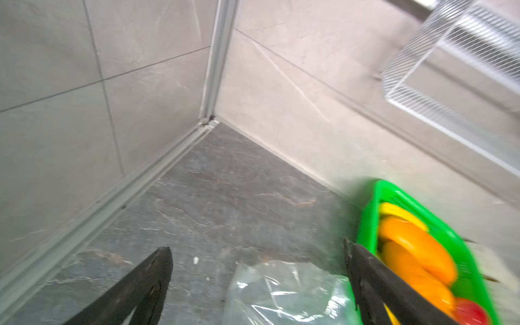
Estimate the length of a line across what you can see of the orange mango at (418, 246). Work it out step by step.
Real size ≈ 18.3 cm
Edges: (380, 221), (456, 272)
Size in the image = √((456 − 380)² + (272 − 221)²) = 92 px
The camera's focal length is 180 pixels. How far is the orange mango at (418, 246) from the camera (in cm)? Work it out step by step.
Distance = focal length × real size ÷ size in the image = 180 × 18.3 ÷ 92 = 35.8 cm
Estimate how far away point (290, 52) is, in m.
0.415
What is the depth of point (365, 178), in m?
0.524
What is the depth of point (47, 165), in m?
0.235
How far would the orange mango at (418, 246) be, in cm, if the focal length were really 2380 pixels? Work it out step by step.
Distance = focal length × real size ÷ size in the image = 2380 × 18.3 ÷ 92 = 473.4 cm
